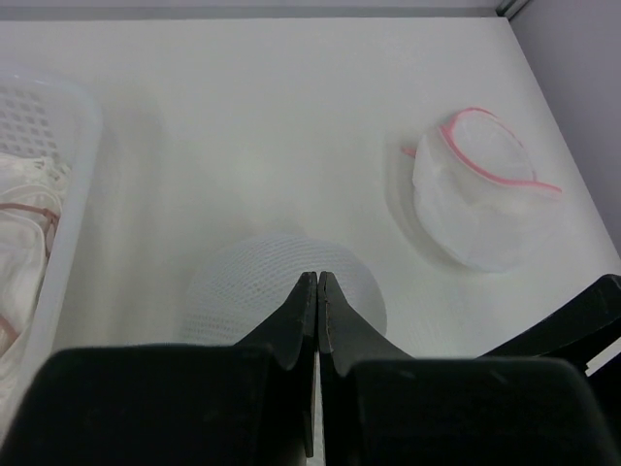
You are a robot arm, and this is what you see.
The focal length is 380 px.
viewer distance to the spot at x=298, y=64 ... 0.494 metres
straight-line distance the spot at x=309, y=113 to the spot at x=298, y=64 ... 0.073 metres
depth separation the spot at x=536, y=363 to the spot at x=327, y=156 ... 0.435 metres
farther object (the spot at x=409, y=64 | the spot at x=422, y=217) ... the spot at x=409, y=64
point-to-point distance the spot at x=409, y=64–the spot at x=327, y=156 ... 0.218 metres
